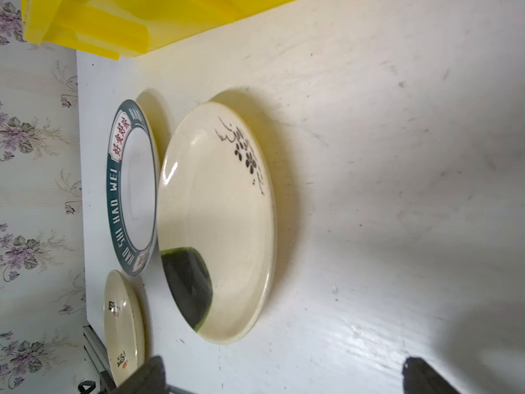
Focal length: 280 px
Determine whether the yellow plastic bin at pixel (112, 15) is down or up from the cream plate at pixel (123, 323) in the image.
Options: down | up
up
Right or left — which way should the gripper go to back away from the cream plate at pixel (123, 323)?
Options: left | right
right
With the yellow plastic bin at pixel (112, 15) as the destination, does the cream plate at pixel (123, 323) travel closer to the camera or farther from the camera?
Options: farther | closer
closer
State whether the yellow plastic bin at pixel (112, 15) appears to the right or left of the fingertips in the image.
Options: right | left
left
